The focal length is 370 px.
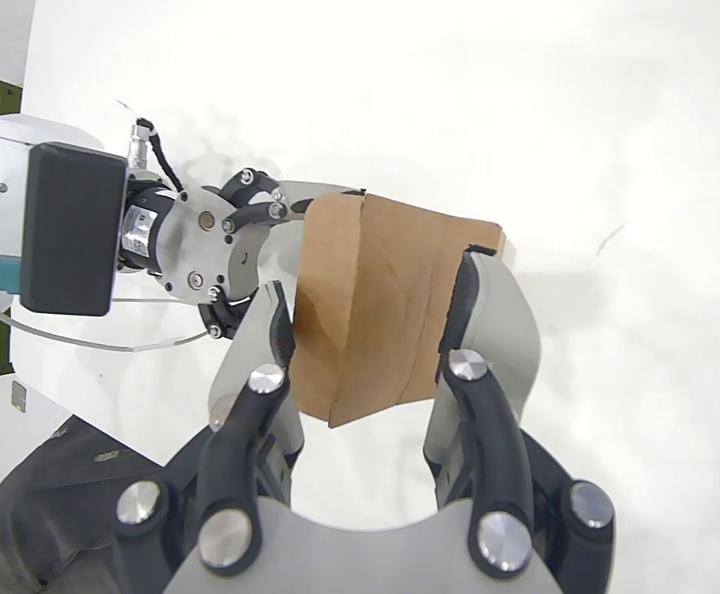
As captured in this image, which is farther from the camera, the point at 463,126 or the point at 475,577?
the point at 463,126

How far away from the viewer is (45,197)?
0.446 feet

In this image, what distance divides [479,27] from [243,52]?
19.8 centimetres

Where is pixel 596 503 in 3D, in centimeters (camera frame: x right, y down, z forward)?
(4.3, 3.9, 6.5)

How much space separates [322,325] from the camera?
128 millimetres

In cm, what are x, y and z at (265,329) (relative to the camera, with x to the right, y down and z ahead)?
(-2.8, 1.0, 10.8)

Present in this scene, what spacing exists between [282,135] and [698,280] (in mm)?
310

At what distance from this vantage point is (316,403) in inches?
5.28

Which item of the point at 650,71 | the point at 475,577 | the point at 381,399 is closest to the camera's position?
the point at 475,577

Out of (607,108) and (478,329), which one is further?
(607,108)

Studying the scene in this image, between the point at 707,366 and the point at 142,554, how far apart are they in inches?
10.97

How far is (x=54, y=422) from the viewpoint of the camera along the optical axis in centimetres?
154.3

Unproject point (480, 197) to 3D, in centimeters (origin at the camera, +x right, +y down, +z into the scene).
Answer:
(7.9, -6.7, 24.6)

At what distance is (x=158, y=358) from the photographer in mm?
384

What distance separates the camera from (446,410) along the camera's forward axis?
0.08m

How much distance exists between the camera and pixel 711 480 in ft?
0.67

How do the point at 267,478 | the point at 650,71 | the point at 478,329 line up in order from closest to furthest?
1. the point at 267,478
2. the point at 478,329
3. the point at 650,71

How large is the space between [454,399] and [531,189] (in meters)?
0.20

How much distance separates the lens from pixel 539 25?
21.9 cm

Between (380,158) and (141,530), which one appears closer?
(141,530)

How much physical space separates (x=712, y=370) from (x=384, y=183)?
0.24 m

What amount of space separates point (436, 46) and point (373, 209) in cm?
19.8

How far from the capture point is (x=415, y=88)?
0.839ft
